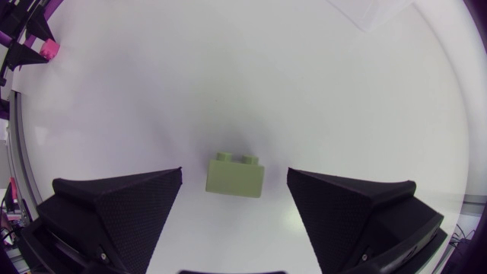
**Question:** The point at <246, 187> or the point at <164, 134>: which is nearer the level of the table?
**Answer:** the point at <164, 134>

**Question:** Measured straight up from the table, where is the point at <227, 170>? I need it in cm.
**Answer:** 3.4 centimeters

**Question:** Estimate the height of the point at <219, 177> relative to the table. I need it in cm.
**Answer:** 3.4 centimeters

